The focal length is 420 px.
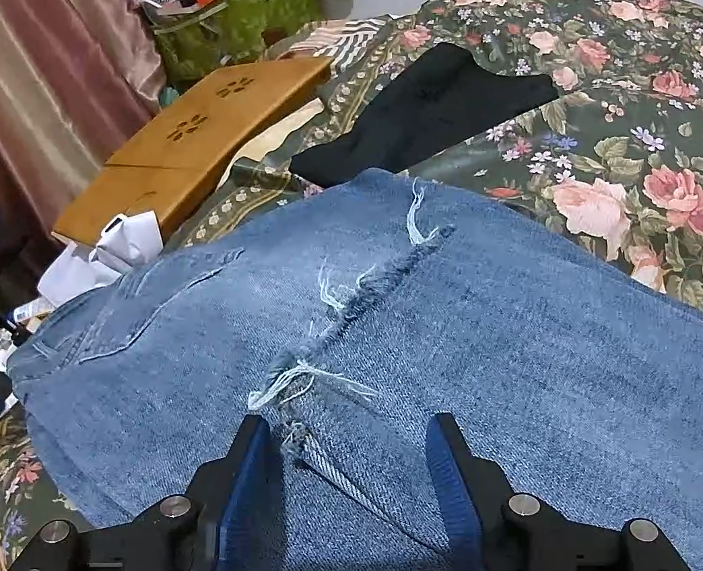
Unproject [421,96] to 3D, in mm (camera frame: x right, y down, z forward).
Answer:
(80, -218, 441)

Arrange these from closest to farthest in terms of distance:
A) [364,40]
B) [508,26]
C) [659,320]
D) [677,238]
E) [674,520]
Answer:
[674,520], [659,320], [677,238], [508,26], [364,40]

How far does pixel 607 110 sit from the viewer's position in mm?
256

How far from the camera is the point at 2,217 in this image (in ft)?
3.407

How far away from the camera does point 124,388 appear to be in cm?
15.7

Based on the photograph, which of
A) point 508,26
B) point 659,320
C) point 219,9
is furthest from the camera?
point 219,9

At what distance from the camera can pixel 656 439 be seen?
0.370 feet

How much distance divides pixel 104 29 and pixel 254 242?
5.657 ft

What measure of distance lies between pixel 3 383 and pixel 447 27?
2.220 ft

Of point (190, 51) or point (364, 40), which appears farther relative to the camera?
point (190, 51)

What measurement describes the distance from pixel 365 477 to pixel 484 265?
106 mm

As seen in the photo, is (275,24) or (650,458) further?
(275,24)

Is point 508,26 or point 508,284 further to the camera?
point 508,26

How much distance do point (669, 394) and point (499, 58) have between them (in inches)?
20.51

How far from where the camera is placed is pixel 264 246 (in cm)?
23.2

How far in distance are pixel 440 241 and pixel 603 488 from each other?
0.418 feet

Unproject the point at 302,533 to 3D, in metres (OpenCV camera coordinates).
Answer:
(-0.013, 0.068, 0.100)

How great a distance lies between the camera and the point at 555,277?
0.169 metres

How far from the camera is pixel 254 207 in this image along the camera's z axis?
15.67 inches

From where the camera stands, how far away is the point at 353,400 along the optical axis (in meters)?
0.131

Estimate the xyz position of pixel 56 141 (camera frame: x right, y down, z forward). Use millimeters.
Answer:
(-1072, -566, 1191)

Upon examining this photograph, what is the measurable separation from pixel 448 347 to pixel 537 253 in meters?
0.073

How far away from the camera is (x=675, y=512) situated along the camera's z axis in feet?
0.296
